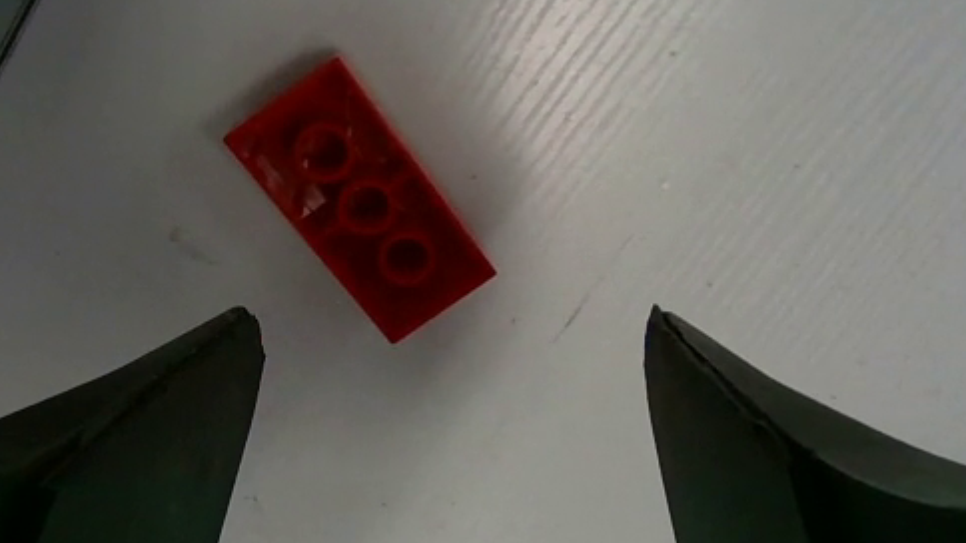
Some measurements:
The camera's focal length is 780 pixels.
Distance from the fingertips to the red lego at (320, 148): 0.06 meters.
